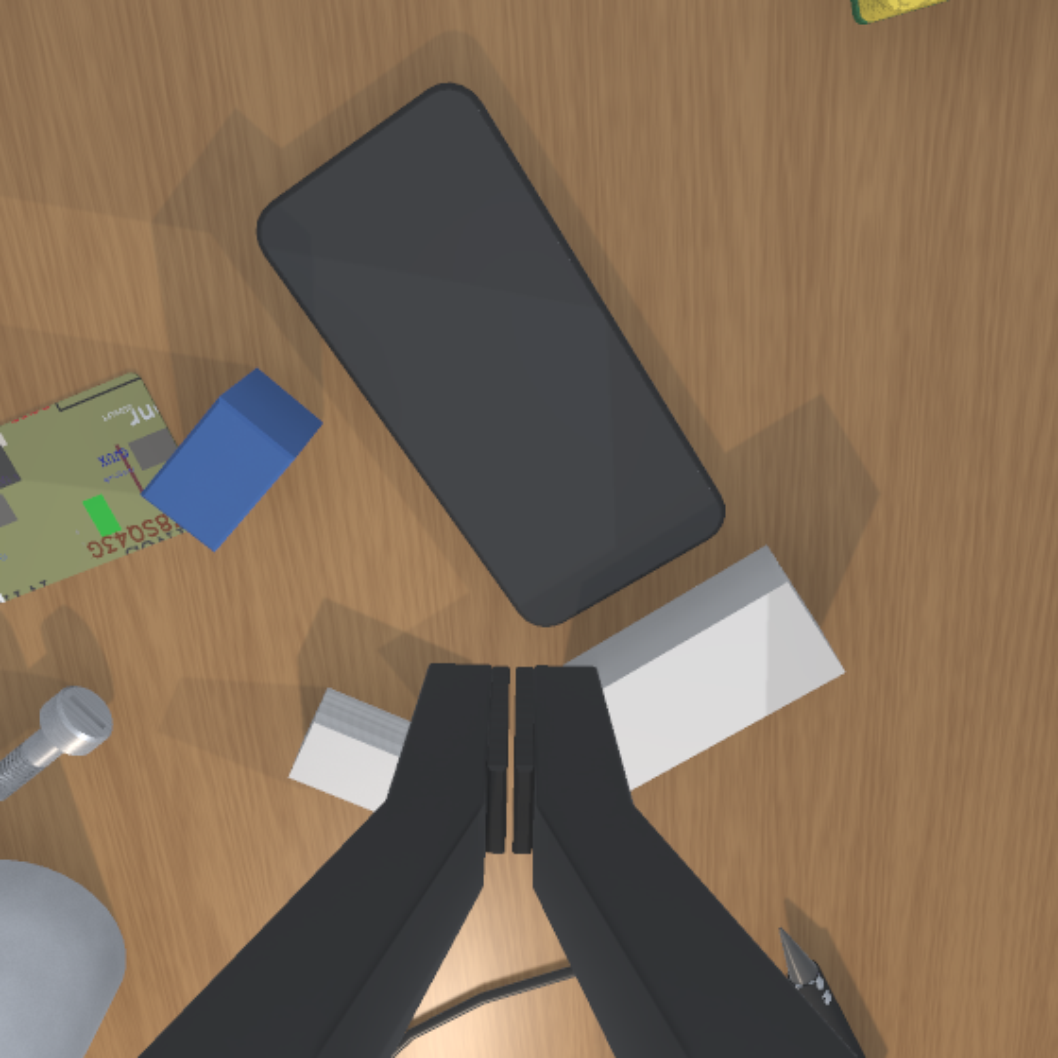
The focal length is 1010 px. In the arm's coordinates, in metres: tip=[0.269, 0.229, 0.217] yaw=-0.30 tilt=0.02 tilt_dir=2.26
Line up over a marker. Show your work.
Marker: at (817, 990)
Spot straight below the gripper: (529, 390)
Gap right in the picture ≈ 0.117 m
Gap up in the picture ≈ -0.228 m
Picture right, in the arm's axes = (cos(yaw), sin(yaw)) = (cos(-0.30), sin(-0.30)) = (0.955, -0.296)
Picture up, in the arm's axes = (-sin(yaw), cos(yaw)) = (0.296, 0.955)
Move = gap right × picture right + gap up × picture up = 0.117 × (0.955, -0.296) + (-0.228) × (0.296, 0.955) = (0.044, -0.252) m
New position = tip + move = (0.269, 0.229) + (0.044, -0.252) = (0.313, -0.023) m
Length of the move = √(0.044² + (-0.252)²) = 0.256 m
Lined up before moving (within 0.02 m)? 0.256 ≥ 0.02, so no
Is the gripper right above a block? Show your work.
Block: at (231, 458)
Spot straight below the gripper: (529, 390)
Gap right in the picture ≈ -0.083 m
Gap up in the picture ≈ -0.014 m
Picture right, in the arm's axes = (cos(yaw), sin(yaw)) = (cos(-0.30), sin(-0.30)) = (0.955, -0.296)
Picture up, in the arm's axes = (-sin(yaw), cos(yaw)) = (0.296, 0.955)
Move = gap right × picture right + gap up × picture up = -0.083 × (0.955, -0.296) + (-0.014) × (0.296, 0.955) = (-0.083, 0.011) m
New position = tip + move = (0.269, 0.229) + (-0.083, 0.011) = (0.186, 0.240) m
Length of the move = √((-0.083)² + 0.011²) = 0.084 m
Lined up (within 0.02 m)? 0.084 ≥ 0.02, so no
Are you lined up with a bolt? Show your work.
Bolt: at (61, 732)
Spot straight below the gripper: (529, 390)
Gap right in the picture ≈ -0.154 m
Gap up in the picture ≈ -0.118 m
Picture right, in the arm's axes = (cos(yaw), sin(yaw)) = (cos(-0.30), sin(-0.30)) = (0.955, -0.296)
Picture up, in the arm's axes = (-sin(yaw), cos(yaw)) = (0.296, 0.955)
Move = gap right × picture right + gap up × picture up = -0.154 × (0.955, -0.296) + (-0.118) × (0.296, 0.955) = (-0.182, -0.067) m
New position = tip + move = (0.269, 0.229) + (-0.182, -0.067) = (0.087, 0.162) m
Length of the move = √((-0.182)² + (-0.067)²) = 0.194 m
Lined up (within 0.02 m)? 0.194 ≥ 0.02, so no
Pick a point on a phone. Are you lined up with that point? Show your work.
Phone: at (492, 356)
Spot straight below the gripper: (529, 390)
Gap right in the picture ≈ -0.012 m
Gap up in the picture ≈ 0.011 m
Picture right, in the arm's axes = (cos(yaw), sin(yaw)) = (cos(-0.30), sin(-0.30)) = (0.955, -0.296)
Picture up, in the arm's axes = (-sin(yaw), cos(yaw)) = (0.296, 0.955)
Move = gap right × picture right + gap up × picture up = -0.012 × (0.955, -0.296) + 0.011 × (0.296, 0.955) = (-0.008, 0.014) m
New position = tip + move = (0.269, 0.229) + (-0.008, 0.014) = (0.261, 0.243) m
Length of the move = √((-0.008)² + 0.014²) = 0.016 m
Lined up (within 0.02 m)? 0.016 < 0.02, so yes
